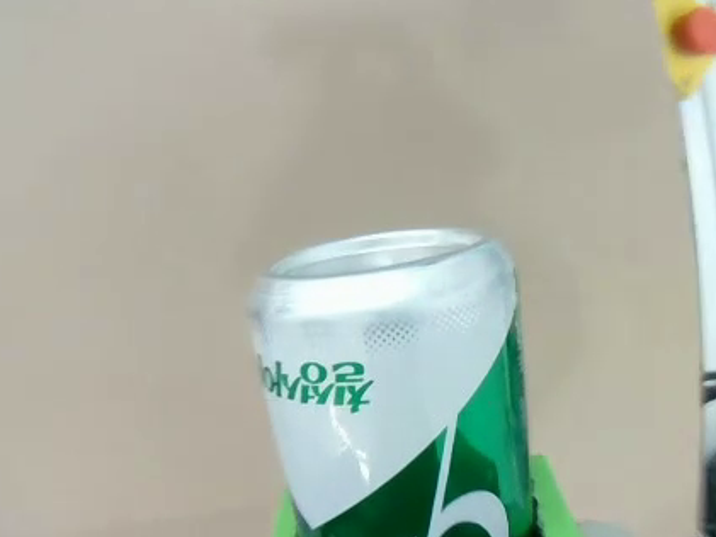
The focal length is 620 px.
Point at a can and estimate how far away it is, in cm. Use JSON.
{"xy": [388, 344], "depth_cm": 9.7}
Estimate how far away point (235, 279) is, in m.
0.376
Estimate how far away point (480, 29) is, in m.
0.336
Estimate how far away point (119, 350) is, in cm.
38.8
